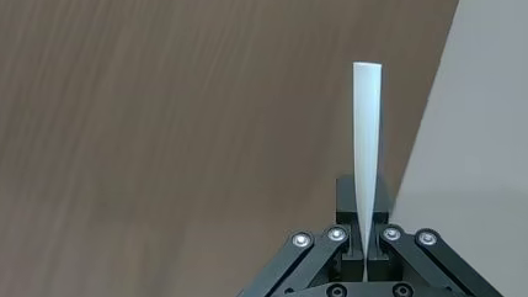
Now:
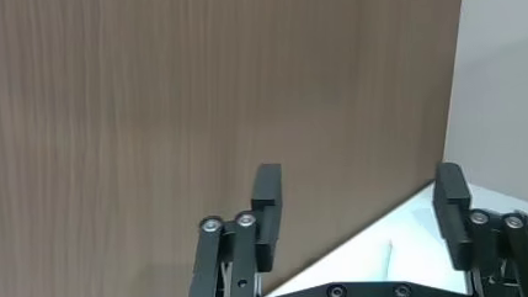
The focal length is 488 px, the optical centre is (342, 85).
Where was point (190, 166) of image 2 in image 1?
[131, 263]
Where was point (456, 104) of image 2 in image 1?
hidden
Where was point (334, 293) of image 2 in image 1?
on the gripper
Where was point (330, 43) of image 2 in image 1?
[292, 160]
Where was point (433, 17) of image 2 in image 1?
[387, 149]
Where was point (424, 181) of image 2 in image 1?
out of view
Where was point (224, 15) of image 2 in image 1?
[206, 121]
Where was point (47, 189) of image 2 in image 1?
out of view
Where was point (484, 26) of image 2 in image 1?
[430, 165]
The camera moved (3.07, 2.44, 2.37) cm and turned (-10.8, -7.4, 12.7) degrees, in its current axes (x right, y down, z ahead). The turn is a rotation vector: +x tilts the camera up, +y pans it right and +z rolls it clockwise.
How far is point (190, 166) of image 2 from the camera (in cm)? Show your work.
In image 1: (131, 263)
Lens distortion: small
Corrected for the turn = (131, 263) rotated by (10.8, 7.4, -12.7) degrees = (241, 191)
Shift in x = 241 - 190 = 51 px
Pixels from centre = 241 - 342 = -101 px
Depth = (focal length * move right - pixels from centre * move ahead) / shift = (488 * 3.07 - (-101) * 2.37) / 51 = (1498.16 - (-239.37)) / 51 = 1737.53 / 51 = 34.1 cm
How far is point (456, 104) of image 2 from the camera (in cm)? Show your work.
In image 1: hidden, so can't triangulate
Depth by eye: about 69.0 cm
